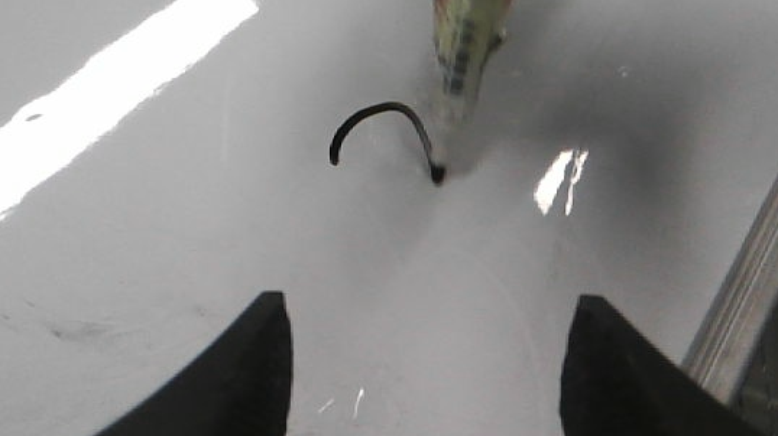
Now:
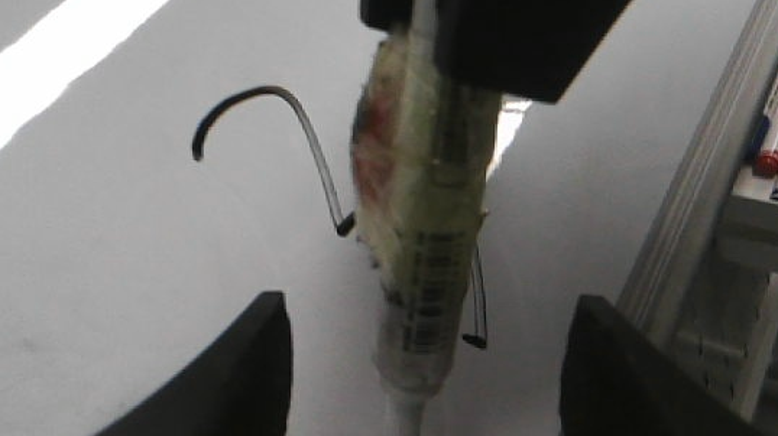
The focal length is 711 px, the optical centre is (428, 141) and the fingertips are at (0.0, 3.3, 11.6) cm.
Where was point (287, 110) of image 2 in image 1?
[408, 124]
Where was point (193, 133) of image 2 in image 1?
[330, 141]
